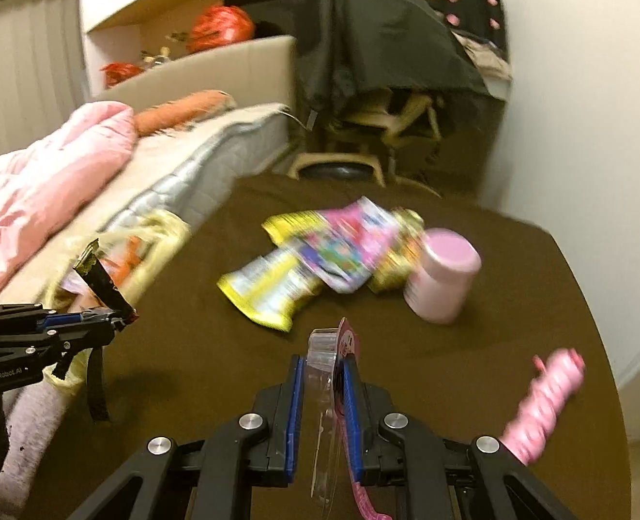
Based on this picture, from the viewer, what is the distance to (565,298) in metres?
0.286

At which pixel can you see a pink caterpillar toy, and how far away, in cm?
(546, 400), 16.5 cm

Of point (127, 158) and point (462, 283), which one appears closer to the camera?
point (462, 283)

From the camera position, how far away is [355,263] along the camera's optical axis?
0.923 feet

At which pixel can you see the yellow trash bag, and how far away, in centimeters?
(161, 228), 40.1 centimeters

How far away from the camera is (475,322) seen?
0.258 m

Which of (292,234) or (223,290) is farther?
(292,234)

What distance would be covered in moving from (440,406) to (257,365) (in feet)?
0.480

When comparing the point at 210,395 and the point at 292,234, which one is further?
the point at 292,234

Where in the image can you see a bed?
(80, 182)

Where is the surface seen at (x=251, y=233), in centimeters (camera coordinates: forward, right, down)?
(36.0, -8.4, -3.4)

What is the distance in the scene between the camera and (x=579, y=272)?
20.29 inches

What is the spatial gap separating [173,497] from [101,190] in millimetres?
773

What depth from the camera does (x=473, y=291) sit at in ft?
0.954

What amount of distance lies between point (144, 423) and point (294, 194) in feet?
1.159

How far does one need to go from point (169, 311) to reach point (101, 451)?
0.490ft

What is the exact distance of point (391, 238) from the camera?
29.4cm

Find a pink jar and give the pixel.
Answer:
[443,279]

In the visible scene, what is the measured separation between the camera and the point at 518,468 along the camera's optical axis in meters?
0.048

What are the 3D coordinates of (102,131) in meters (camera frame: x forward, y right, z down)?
(0.691, -0.674, -0.423)

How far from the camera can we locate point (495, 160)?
119.0 cm
